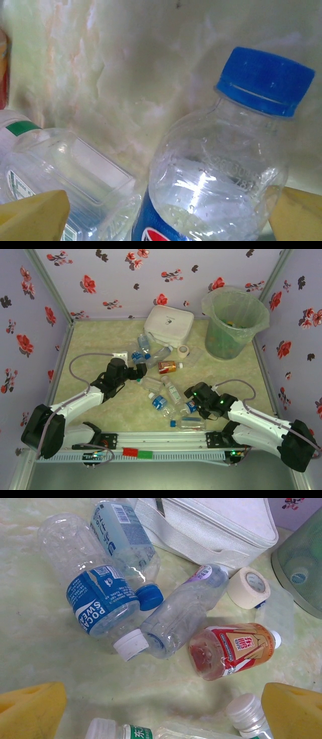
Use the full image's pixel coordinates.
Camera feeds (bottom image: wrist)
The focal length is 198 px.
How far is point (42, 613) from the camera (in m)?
0.209
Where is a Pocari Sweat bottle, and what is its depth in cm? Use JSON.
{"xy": [96, 598], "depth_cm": 17.8}
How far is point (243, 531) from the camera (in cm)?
28.0
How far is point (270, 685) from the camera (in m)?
0.085
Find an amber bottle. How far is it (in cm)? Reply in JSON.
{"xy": [234, 649], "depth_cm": 21.6}
